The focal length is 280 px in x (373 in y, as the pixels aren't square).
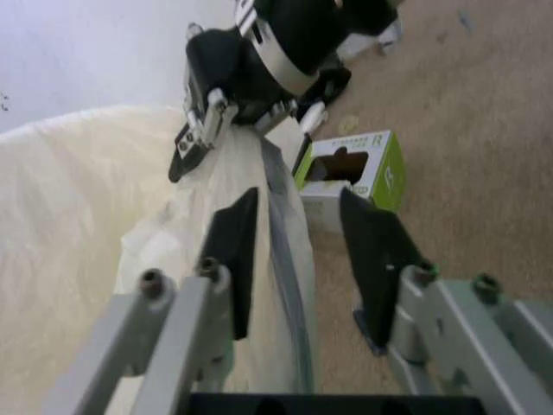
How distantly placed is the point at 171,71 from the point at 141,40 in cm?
6.1

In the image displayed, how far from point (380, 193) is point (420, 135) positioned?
0.208 meters

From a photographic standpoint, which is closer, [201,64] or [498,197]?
[201,64]

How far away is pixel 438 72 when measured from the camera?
0.712m

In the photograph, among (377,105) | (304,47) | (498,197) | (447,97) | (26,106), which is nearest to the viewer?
(304,47)

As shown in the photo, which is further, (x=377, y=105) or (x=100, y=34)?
(x=377, y=105)

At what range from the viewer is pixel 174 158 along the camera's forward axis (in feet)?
0.800

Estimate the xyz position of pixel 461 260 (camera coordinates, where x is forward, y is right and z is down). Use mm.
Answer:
(448, 299, 60)

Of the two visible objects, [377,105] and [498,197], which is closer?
[498,197]

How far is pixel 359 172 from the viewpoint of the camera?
548 mm

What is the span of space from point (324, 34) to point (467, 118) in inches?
22.89

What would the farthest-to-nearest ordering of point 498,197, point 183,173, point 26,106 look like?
point 498,197 → point 26,106 → point 183,173

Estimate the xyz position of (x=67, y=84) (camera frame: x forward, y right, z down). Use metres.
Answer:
(0.398, -0.295, -0.135)

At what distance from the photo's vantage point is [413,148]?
0.631 meters

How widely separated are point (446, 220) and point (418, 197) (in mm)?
70

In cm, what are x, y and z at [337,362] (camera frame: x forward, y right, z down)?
(48.9, 10.9, 19.8)

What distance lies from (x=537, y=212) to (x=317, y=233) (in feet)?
1.273

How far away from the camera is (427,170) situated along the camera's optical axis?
1.891 ft

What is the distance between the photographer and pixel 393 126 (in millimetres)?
706

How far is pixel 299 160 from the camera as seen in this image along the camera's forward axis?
2.631 feet

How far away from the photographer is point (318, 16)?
144mm

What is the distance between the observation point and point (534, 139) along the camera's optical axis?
0.477 meters

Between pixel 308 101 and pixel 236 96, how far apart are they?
82.7 cm
